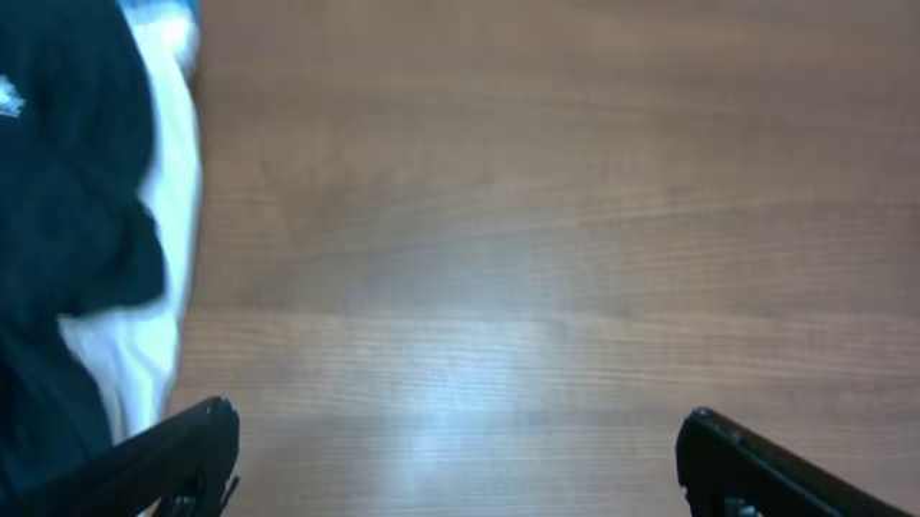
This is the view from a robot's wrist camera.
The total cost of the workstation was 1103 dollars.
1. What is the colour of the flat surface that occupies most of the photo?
Brown
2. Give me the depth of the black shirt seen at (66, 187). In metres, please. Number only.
0.293
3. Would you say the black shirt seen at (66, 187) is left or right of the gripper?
left
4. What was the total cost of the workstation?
The total cost of the workstation was 1103 dollars.
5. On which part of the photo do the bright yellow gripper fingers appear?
The gripper fingers are black rather than yellow, and they appear at the bottom left and bottom right corners.
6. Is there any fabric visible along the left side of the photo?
Yes, there is
